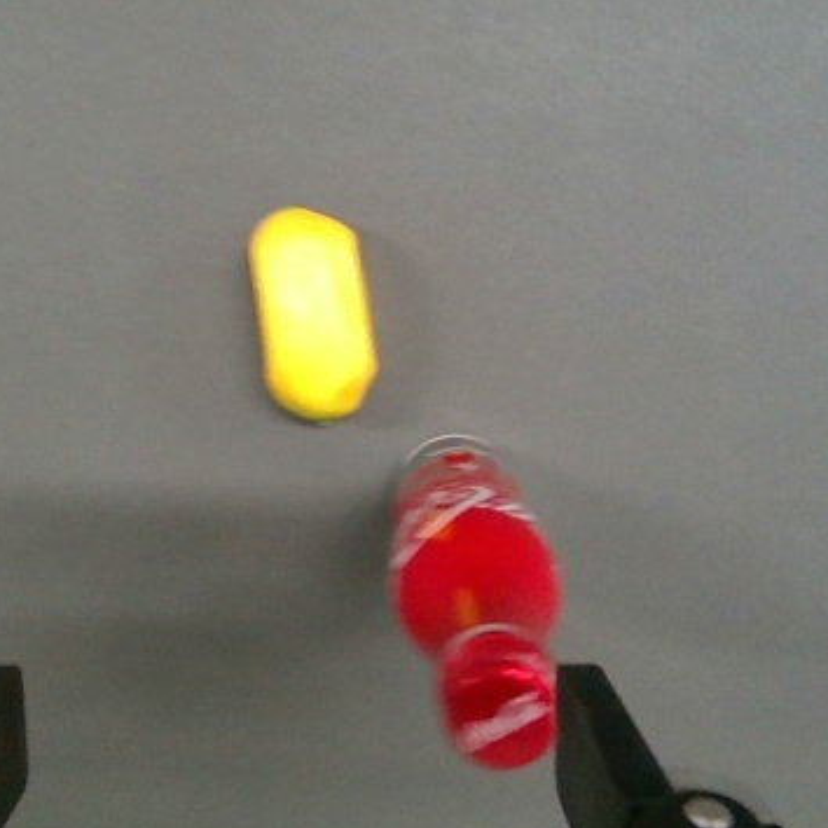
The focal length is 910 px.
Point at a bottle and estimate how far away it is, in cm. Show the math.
Position in the image: (473, 571)
Edge pixels: (408, 631), (557, 569)
Apparent span = √((557 − 408)² + (631 − 569)²) = 161 px
Physical span ≈ 4.4 cm
Depth = focal length × physical span / apparent span = 910 × 4.4 / 161 = 24.9 cm
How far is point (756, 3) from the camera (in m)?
0.35
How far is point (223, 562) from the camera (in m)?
0.39
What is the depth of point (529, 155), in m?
0.36
